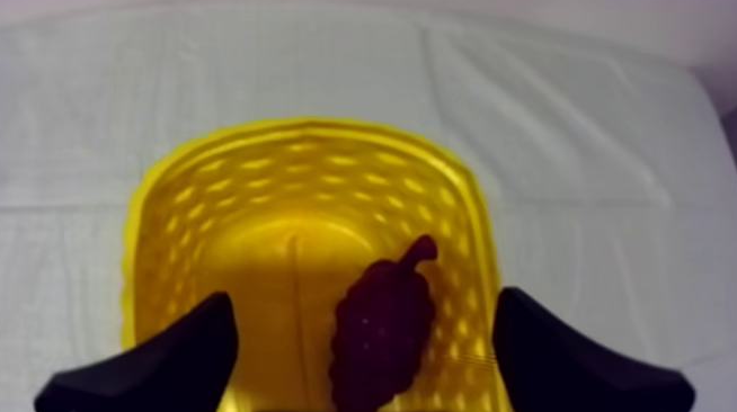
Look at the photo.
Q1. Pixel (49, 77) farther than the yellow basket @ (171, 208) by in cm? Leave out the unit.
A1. 10.0

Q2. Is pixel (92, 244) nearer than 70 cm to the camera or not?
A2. Yes.

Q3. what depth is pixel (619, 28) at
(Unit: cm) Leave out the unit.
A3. 47.4

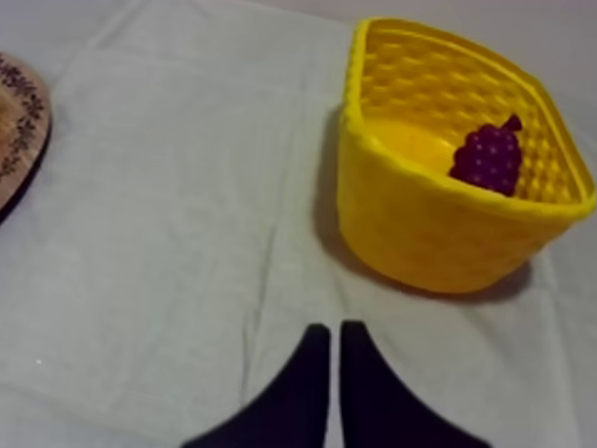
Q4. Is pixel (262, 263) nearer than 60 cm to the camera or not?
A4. Yes.

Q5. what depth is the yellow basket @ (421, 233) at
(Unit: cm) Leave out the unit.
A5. 29.3

